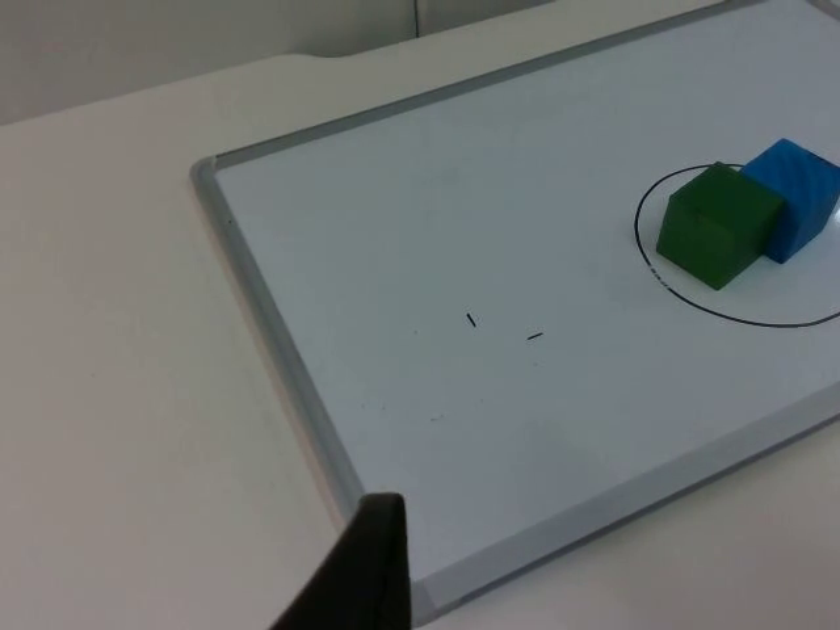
Pick the farther one: the whiteboard or the blue cube @ (803, 177). Use a full sentence.

Of the pair the whiteboard and the blue cube @ (803, 177), the one farther out is the whiteboard.

Along the viewing direction, how far away is the green cube @ (718, 223)? Use a full sentence.

The distance between the camera and the green cube @ (718, 223) comes out to 48.5 cm.

Is the green cube @ (718, 223) small enough across to fit a 3.6 cm opening?

no

Give me the depth of the black hand-drawn circle. Use a full sentence.

The camera sees the black hand-drawn circle at a depth of 49.9 cm.

